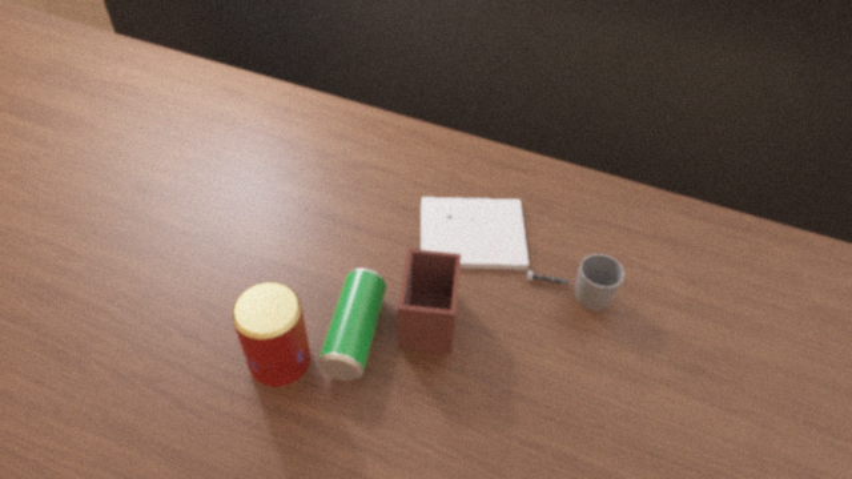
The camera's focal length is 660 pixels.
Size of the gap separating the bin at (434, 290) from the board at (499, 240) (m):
0.041 meters
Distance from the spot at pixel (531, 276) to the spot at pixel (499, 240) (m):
0.075 meters
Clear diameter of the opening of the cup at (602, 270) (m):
0.051 meters
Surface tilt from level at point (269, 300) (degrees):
0 deg
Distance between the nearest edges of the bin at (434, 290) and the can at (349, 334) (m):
0.025 meters
